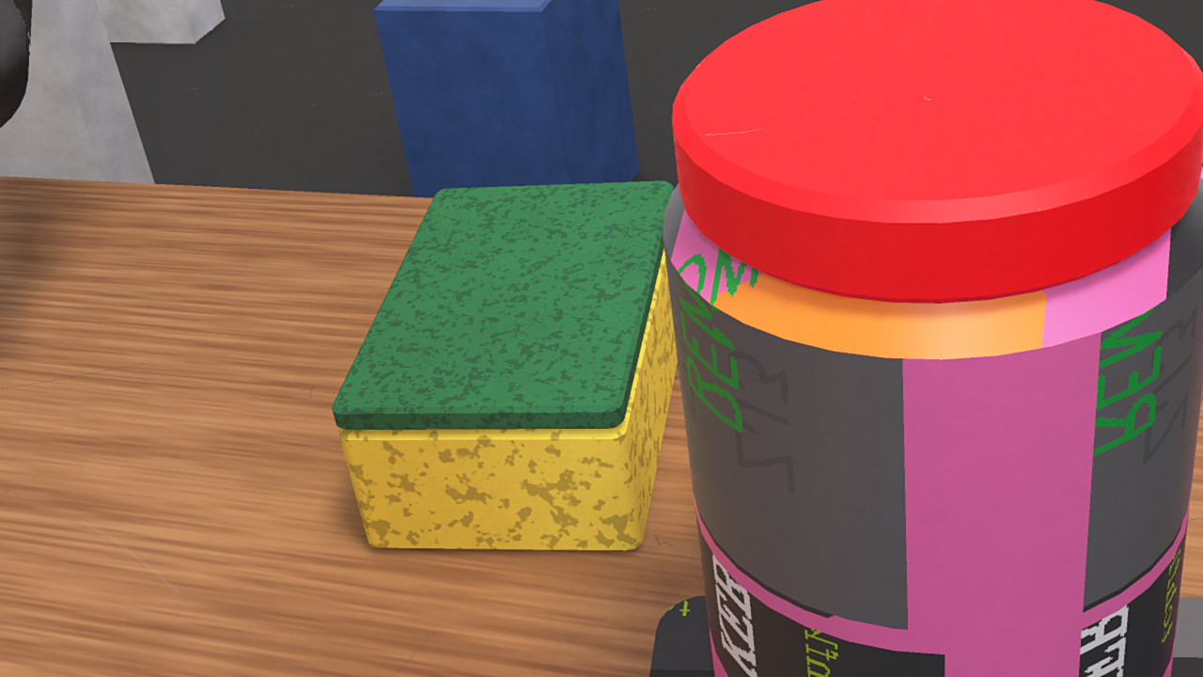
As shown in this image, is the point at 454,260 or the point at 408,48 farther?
the point at 408,48

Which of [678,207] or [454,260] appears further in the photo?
[454,260]

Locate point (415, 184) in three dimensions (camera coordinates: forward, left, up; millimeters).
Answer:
(2025, 242, 200)

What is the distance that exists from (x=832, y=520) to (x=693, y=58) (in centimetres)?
235.2

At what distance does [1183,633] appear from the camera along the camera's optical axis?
11.90 inches

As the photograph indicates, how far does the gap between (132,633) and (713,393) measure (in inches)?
6.93

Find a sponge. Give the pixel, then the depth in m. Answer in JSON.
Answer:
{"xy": [517, 373], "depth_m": 0.332}

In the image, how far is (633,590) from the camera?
332 millimetres

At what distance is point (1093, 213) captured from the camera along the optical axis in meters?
0.19

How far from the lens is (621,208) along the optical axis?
0.39m

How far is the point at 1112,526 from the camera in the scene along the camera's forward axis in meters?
0.22

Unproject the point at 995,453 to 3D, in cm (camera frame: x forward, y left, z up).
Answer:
(20.4, -5.2, -1.5)

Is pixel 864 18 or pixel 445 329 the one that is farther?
pixel 445 329

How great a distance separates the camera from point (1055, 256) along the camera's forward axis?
19.2cm

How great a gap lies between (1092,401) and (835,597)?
0.157ft

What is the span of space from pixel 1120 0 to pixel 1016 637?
2.48m

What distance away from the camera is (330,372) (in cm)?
41.6

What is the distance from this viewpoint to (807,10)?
24.2 centimetres
